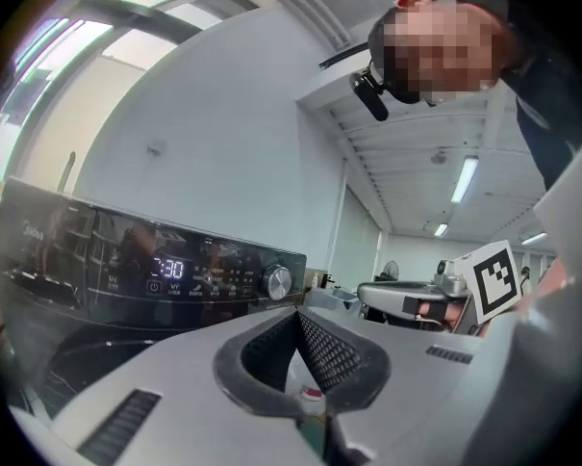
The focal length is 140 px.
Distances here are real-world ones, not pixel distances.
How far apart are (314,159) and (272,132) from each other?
592mm

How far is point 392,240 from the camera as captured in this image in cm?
442.3

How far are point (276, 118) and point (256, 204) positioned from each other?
836 millimetres

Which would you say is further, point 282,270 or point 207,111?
point 207,111

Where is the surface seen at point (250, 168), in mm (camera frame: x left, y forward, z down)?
(304, 1023, -491)

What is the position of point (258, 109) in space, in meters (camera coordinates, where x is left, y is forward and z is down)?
(0.275, 0.991, -1.039)

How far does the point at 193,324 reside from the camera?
6.53 inches

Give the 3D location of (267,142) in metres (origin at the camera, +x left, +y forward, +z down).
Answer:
(0.194, 1.099, -0.764)

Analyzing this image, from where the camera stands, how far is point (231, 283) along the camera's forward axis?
20.9 cm

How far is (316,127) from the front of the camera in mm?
1541

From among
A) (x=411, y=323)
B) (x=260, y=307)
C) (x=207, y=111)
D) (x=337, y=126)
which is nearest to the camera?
(x=411, y=323)

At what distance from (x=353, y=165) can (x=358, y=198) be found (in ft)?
3.142

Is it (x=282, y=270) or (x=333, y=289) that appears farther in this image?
(x=333, y=289)

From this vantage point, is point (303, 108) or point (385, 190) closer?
point (303, 108)

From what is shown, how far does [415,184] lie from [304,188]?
2.461m

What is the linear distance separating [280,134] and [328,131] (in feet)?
2.944

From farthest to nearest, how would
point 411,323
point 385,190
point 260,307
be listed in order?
point 385,190 > point 260,307 > point 411,323

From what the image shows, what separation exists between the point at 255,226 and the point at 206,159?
1.913 ft

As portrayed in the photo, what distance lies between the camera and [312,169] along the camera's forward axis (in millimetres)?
1523

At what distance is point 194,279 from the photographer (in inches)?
6.75

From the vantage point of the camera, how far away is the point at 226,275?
0.670 ft

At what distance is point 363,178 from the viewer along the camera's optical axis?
238.9 centimetres

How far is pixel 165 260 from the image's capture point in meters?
0.146
